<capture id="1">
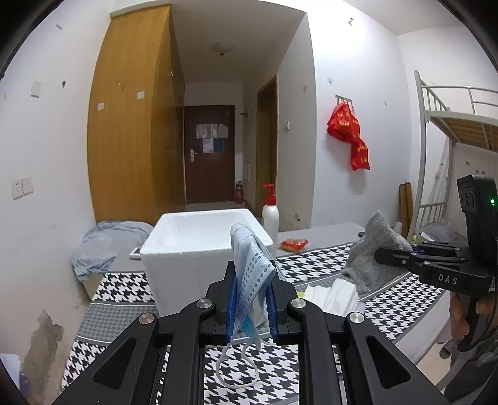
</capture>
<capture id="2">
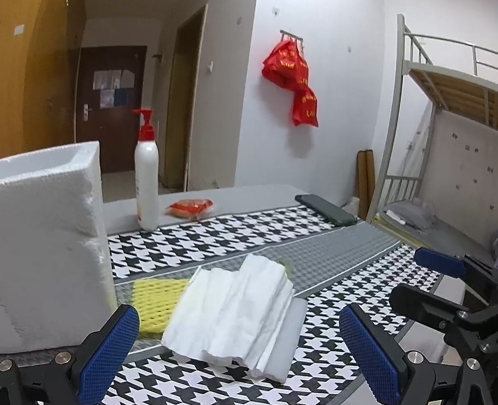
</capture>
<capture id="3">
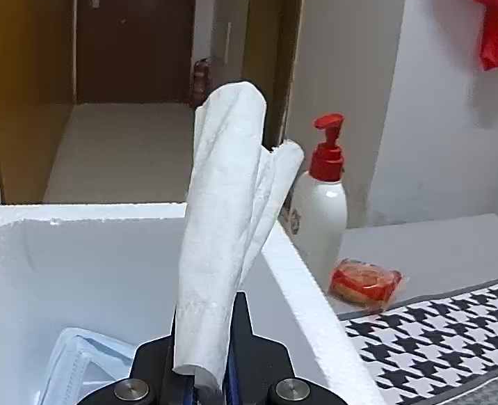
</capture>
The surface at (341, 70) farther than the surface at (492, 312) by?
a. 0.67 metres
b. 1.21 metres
b. 1.21 metres
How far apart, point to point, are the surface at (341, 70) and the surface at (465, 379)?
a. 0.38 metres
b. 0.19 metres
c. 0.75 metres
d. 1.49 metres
d. 1.49 metres
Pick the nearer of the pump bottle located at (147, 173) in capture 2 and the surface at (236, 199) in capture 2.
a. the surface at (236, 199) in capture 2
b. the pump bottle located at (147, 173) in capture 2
b. the pump bottle located at (147, 173) in capture 2
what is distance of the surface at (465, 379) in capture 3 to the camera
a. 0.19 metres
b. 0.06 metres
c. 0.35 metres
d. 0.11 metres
c. 0.35 metres
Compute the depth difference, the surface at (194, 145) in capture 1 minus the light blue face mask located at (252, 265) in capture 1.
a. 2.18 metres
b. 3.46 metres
b. 3.46 metres
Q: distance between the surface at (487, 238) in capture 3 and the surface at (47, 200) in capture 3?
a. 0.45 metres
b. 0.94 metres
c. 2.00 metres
c. 2.00 metres
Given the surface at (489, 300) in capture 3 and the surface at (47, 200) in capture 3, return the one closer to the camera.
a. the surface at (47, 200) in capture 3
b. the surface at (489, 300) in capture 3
b. the surface at (489, 300) in capture 3
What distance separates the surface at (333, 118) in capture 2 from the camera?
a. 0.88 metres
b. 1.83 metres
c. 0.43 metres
b. 1.83 metres
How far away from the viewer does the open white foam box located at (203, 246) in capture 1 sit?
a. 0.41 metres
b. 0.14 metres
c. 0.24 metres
c. 0.24 metres
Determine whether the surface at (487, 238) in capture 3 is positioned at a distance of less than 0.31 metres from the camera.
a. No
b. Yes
a. No
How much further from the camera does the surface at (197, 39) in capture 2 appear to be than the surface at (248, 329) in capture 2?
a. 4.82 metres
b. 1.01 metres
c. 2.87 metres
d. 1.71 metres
d. 1.71 metres
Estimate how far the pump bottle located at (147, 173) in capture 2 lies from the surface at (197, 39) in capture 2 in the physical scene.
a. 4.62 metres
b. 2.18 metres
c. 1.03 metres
b. 2.18 metres
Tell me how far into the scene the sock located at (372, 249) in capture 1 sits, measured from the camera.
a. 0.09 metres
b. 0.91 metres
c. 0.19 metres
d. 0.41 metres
c. 0.19 metres
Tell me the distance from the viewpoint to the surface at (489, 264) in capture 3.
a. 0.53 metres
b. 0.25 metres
a. 0.53 metres
